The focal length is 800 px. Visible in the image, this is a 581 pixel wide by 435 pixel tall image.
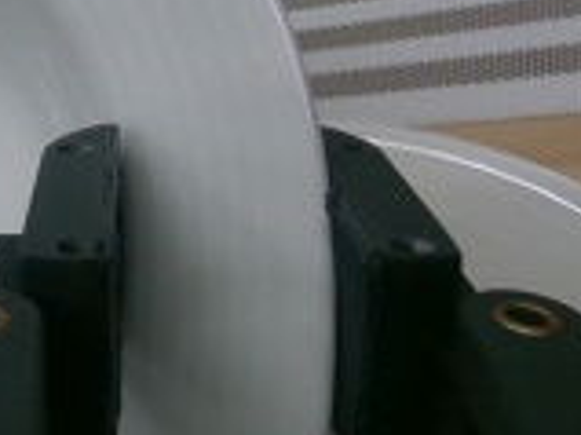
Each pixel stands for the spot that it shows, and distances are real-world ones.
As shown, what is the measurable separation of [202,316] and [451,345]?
0.027 meters

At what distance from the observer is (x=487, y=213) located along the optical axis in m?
0.151

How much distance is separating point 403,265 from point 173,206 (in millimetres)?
31

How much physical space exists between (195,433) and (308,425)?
1.3 cm

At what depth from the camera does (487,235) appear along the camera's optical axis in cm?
15.0

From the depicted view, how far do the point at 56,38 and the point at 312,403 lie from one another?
6.7 cm

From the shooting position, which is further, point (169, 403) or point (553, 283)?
point (553, 283)

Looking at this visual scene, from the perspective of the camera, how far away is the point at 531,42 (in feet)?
0.786

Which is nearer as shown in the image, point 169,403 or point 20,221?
point 169,403

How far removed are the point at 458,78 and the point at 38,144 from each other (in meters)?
0.144

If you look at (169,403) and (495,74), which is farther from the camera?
(495,74)

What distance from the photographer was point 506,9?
25.1 cm

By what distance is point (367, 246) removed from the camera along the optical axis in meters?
0.077

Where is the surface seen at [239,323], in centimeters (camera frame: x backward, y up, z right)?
(-8.8, -1.1, -0.6)

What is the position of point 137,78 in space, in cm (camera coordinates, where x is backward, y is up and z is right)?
(-10.0, 1.8, -2.0)

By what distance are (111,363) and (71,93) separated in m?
0.056

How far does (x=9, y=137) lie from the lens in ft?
0.455

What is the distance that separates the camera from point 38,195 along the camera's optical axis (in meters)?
0.079

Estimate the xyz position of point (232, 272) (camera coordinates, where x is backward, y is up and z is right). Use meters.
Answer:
(-0.089, -0.006, -0.007)

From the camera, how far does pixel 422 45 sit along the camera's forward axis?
0.827ft

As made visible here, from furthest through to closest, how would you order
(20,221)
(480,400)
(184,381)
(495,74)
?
(495,74) > (20,221) > (184,381) > (480,400)

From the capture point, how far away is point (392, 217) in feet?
0.267

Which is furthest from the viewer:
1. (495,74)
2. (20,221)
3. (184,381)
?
(495,74)
